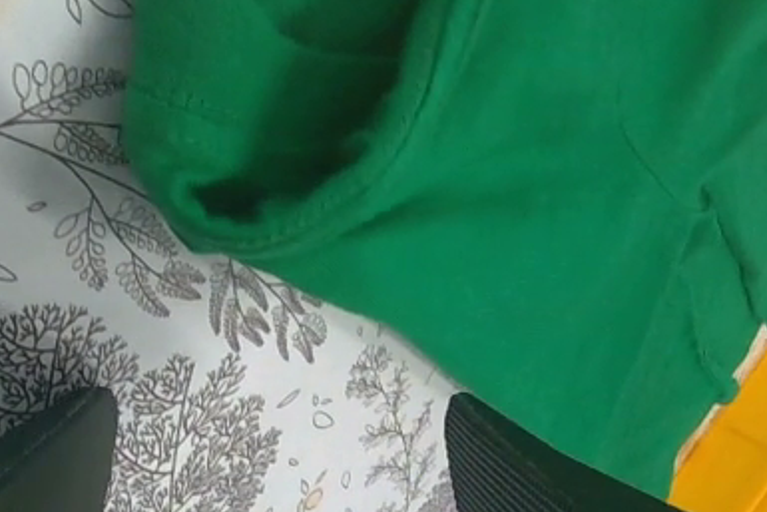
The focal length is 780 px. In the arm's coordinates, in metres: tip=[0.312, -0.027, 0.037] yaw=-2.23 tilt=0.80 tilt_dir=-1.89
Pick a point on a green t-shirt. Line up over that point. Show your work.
Green t-shirt: at (505, 96)
Going straight down, the gripper lands at: (193, 350)
Error right in the image: about 0.077 m
Error up in the image: about 0.039 m
Image right, in the arm's axes = (cos(yaw), sin(yaw)) = (cos(-2.23), sin(-2.23)) = (-0.612, -0.790)
Image up, in the arm's axes = (-sin(yaw), cos(yaw)) = (0.790, -0.612)
Move = error right * image right + error up * image up = 0.077 * (-0.612, -0.790) + 0.039 * (0.790, -0.612) = (-0.016, -0.085) m
Goal = tip + move = (0.312, -0.027) + (-0.016, -0.085) = (0.296, -0.112) m
Distance to move = sqrt((-0.016)^2 + (-0.085)^2) = 0.086 m
Lined up before moving (within 0.02 m)? 0.086 >= 0.02, so no
